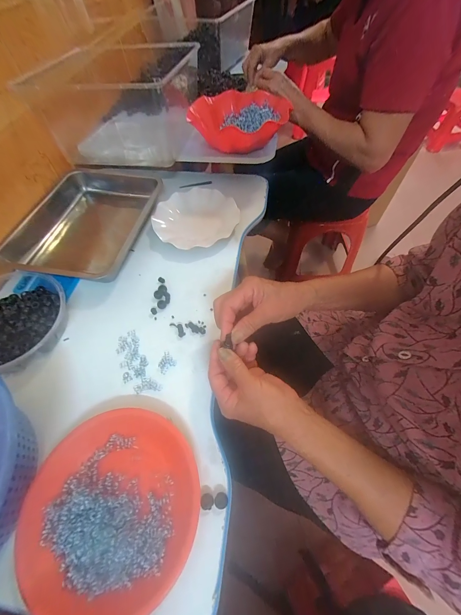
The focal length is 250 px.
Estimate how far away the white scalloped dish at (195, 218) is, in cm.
54.7
